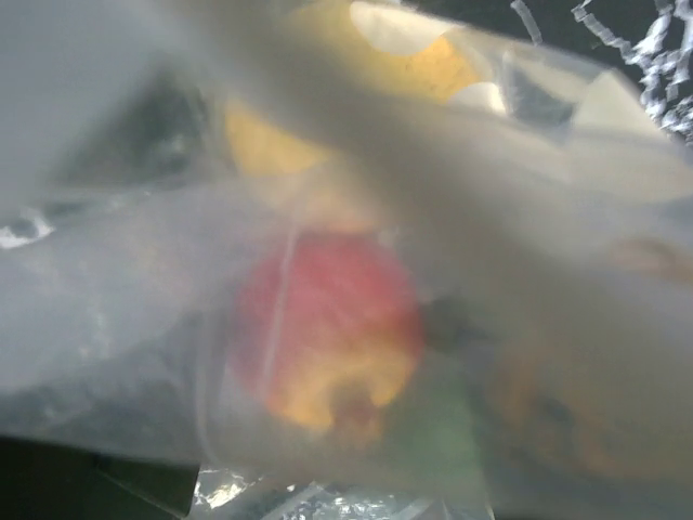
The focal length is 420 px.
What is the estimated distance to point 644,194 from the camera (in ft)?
0.760

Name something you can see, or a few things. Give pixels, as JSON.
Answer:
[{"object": "peach-red fruit", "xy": [325, 336]}]

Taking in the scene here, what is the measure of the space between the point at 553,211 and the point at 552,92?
0.060 m

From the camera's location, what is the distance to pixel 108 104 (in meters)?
0.161

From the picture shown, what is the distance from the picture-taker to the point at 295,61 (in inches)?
6.72

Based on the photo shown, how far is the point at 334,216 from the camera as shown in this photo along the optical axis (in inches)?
7.37

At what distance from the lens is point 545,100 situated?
20.2 centimetres

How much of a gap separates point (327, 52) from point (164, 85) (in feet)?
0.218

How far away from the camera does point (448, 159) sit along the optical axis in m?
0.200

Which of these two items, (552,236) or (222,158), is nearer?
(222,158)

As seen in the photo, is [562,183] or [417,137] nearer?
[417,137]

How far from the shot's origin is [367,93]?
0.182m

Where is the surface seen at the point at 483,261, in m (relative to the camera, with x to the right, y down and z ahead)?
(0.067, -0.001, 0.208)

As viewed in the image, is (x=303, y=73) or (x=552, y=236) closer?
(x=303, y=73)

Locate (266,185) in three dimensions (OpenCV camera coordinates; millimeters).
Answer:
(-35, -34, 182)

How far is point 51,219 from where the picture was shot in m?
0.169

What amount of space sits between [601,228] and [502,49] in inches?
4.44

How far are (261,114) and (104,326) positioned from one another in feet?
0.384
